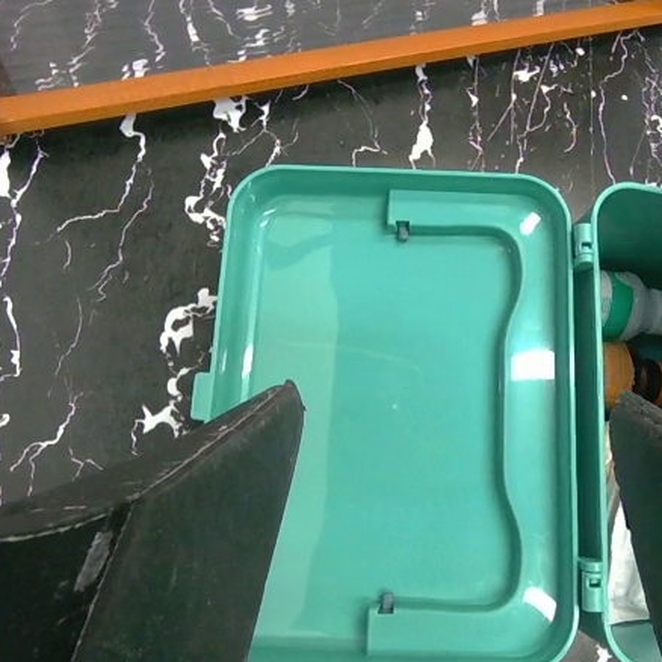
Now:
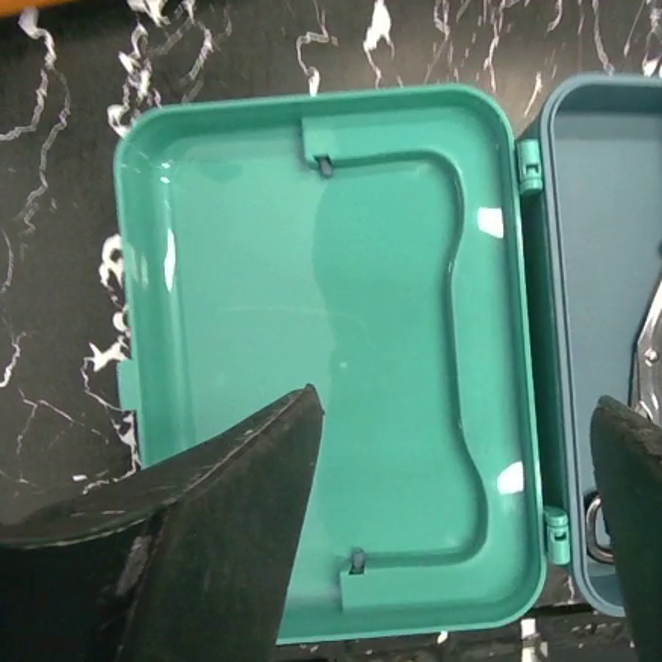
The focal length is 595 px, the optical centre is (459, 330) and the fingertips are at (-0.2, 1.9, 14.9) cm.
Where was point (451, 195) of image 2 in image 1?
[510, 268]
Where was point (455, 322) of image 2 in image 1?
[506, 378]
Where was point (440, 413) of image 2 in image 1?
[483, 462]
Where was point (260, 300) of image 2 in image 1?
[327, 345]
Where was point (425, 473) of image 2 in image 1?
[462, 520]
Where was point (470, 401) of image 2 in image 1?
[514, 454]
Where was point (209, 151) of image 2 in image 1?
[306, 207]
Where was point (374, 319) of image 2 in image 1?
[430, 369]
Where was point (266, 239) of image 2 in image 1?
[342, 292]
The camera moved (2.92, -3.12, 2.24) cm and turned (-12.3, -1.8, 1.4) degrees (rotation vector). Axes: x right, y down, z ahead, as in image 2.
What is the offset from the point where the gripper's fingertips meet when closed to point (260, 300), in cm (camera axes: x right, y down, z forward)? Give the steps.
Same point in image 1: (327, 345)
Lens distortion: small
Without the rotation = (327, 345) rotated by (12.3, 1.8, -1.4) degrees = (343, 219)
Parallax in x = 343 - 260 = 83 px
Pixels from centre = 343 - 459 = -116 px
Depth = (focal length * move right - pixels from centre * move ahead) / parallax = (595 * 2.92 - (-116) * 2.24) / 83 = (1737.4 - (-259.84)) / 83 = 1997.24 / 83 = 24.1 cm
Right of the camera = (x - centre x) * depth / focal length = (260 - 459) * 24.1 / 595 = -8.1 cm
Down from the camera = (y - centre y) * depth / focal length = (300 - 330) * 24.1 / 595 = -1.2 cm
Offset = (right, down, depth) - fingertips = (-8.1, -1.2, 24.1) - (-0.2, 1.9, 14.9) = (-7.9, -3.1, 9.2) cm
Between the fingers? no
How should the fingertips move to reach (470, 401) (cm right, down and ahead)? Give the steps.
Same point in image 1: (514, 454)
Lens distortion: small
Without the rotation = (514, 454) rotated by (12.3, 1.8, -1.4) degrees = (533, 323)
Parallax in y = 323 - 401 = -78 px
Pixels from centre = 323 - 330 = -7 px
Depth = (focal length * move down - pixels from centre * move ahead) / parallax = (595 * (-3.12) - (-7) * 2.24) / (-78) = (-1856.4 - (-15.68)) / (-78) = -1840.72 / (-78) = 23.6 cm
Right of the camera = (x - centre x) * depth / focal length = (470 - 459) * 23.6 / 595 = 0.4 cm
Down from the camera = (y - centre y) * depth / focal length = (401 - 330) * 23.6 / 595 = 2.8 cm
Offset = (right, down, depth) - fingertips = (0.4, 2.8, 23.6) - (-0.2, 1.9, 14.9) = (0.6, 0.9, 8.7) cm
Between the fingers? no
